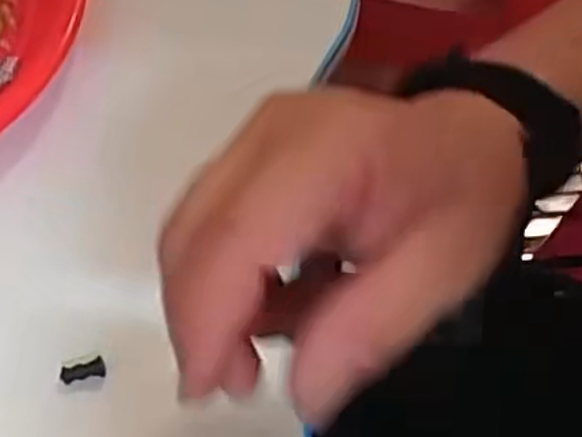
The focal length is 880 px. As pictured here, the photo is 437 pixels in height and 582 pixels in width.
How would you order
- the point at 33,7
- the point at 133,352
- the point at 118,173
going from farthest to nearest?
the point at 33,7 > the point at 118,173 > the point at 133,352

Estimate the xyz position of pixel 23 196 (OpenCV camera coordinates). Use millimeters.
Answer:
(-108, -9, 356)

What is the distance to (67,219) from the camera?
0.35m

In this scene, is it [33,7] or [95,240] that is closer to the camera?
[95,240]

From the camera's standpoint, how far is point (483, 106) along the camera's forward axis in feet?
0.85

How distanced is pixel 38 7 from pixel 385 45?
83.9cm

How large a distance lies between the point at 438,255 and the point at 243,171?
55mm

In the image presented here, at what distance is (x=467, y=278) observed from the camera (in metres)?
0.23

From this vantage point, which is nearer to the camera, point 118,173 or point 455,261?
point 455,261

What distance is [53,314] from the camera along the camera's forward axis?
0.34m

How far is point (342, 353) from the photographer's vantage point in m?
0.22

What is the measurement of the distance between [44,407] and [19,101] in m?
0.14

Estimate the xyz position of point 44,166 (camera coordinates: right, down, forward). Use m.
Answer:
(-0.101, -0.021, 0.361)

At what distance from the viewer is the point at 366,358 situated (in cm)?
21.9

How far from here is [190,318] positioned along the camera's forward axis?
21.4 centimetres

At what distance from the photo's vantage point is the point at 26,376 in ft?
1.08

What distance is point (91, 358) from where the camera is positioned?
33.2 cm

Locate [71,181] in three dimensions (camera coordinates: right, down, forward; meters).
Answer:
(-0.090, -0.015, 0.359)

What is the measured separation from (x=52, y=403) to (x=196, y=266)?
0.14m

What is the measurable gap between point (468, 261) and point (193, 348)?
0.243 ft

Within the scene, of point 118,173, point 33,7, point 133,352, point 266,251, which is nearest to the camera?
point 266,251

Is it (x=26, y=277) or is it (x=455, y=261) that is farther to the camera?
(x=26, y=277)
